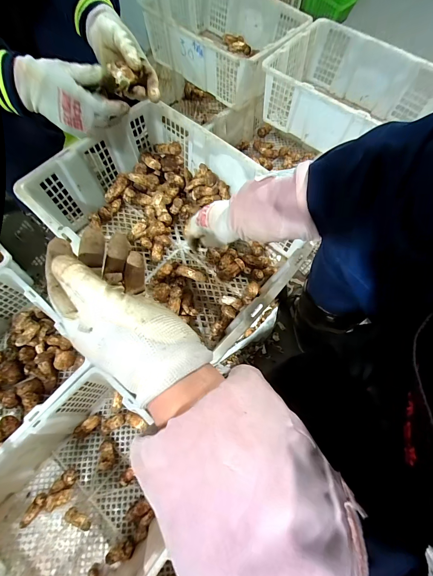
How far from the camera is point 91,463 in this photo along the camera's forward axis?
65.6 cm

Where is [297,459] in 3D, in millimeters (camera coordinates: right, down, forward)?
(52, 110, 170)

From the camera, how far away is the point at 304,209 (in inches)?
14.10

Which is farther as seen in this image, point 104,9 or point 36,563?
point 36,563

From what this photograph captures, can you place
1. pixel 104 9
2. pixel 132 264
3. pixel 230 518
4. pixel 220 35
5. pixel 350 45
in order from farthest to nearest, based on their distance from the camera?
pixel 220 35 → pixel 350 45 → pixel 104 9 → pixel 132 264 → pixel 230 518

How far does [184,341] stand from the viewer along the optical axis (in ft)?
0.65

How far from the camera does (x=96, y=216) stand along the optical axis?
61.3cm

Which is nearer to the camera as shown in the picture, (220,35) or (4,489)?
(4,489)

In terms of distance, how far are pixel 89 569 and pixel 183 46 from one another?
1.45 m

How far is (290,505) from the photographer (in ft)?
0.50

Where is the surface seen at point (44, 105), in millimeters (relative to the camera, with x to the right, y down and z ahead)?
(-269, -285, 414)

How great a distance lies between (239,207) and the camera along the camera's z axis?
1.334 ft

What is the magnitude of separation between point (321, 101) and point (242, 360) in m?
0.74

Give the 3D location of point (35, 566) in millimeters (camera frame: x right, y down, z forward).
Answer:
(-396, 610, 581)

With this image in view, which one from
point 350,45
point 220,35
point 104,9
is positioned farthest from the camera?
point 220,35

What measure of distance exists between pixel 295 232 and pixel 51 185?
0.47 meters

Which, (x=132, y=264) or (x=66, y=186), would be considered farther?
(x=66, y=186)

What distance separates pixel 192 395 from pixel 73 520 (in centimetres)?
67.2

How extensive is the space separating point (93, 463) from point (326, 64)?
1.43 meters

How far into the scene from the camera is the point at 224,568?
0.14 meters

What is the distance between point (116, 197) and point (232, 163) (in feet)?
0.93

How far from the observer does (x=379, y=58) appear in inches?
33.59

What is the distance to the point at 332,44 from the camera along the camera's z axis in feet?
2.90
